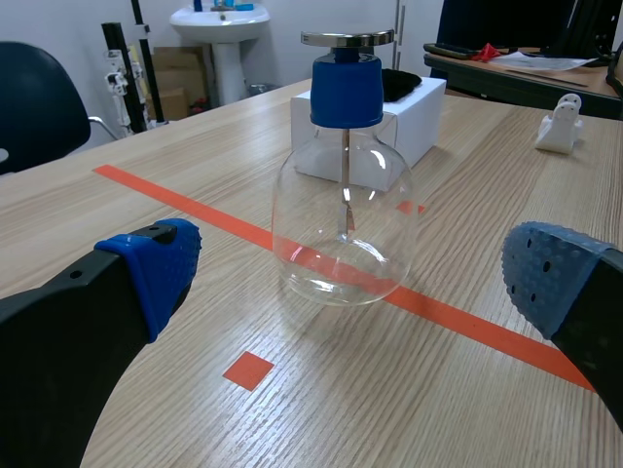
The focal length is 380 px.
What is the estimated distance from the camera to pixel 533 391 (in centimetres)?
19.6

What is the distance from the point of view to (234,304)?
248mm

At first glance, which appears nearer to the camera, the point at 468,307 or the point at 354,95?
the point at 354,95

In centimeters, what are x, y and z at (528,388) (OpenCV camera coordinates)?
(11.1, 7.7, 19.7)

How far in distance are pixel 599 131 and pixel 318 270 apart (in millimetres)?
539

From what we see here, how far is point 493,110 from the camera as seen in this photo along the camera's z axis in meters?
0.617

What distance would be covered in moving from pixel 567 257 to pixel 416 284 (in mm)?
185

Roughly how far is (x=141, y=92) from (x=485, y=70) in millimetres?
1523

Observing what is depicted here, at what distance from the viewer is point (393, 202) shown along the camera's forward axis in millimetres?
215

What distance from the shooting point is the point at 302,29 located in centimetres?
234.2

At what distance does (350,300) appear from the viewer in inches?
9.26

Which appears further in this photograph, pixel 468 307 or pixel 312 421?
pixel 468 307

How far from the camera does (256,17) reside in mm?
2160

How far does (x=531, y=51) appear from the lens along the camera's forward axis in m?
1.050

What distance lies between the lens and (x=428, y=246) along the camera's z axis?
0.303 meters

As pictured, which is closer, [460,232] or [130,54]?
[460,232]

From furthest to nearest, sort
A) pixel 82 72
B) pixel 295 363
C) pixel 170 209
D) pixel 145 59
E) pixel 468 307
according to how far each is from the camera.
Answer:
1. pixel 82 72
2. pixel 145 59
3. pixel 170 209
4. pixel 468 307
5. pixel 295 363

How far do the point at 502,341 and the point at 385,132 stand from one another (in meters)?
0.203

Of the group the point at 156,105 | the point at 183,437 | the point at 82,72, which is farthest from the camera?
the point at 82,72

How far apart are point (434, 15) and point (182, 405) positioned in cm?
253.3

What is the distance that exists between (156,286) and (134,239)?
0.012 m

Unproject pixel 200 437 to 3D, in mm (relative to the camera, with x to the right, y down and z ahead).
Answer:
(-53, 91, 176)

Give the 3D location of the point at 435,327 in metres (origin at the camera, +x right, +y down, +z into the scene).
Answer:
(0.074, 0.053, 0.233)
